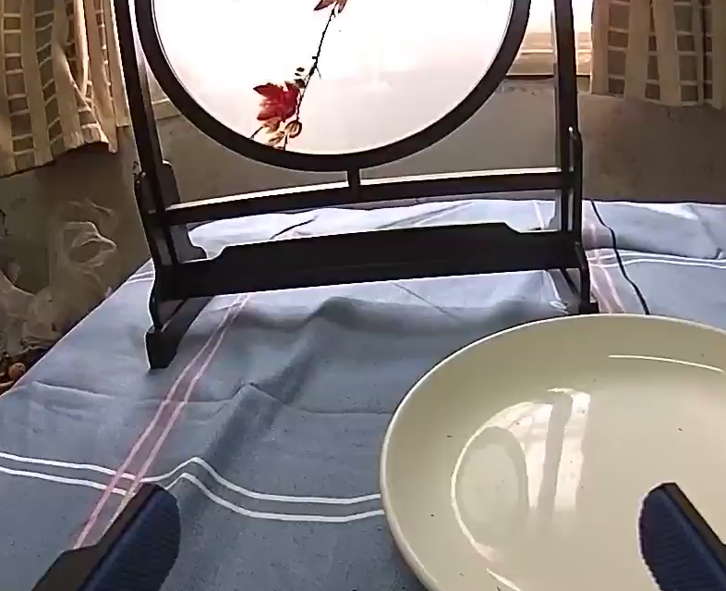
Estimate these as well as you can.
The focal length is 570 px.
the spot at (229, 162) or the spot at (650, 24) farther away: The spot at (229, 162).
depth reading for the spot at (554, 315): 43 centimeters.
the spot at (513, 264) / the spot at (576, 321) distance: 11 centimeters.
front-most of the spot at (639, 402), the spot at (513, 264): The spot at (639, 402).
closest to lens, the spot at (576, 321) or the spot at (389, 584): The spot at (389, 584).
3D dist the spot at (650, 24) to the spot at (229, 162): 88 centimeters.
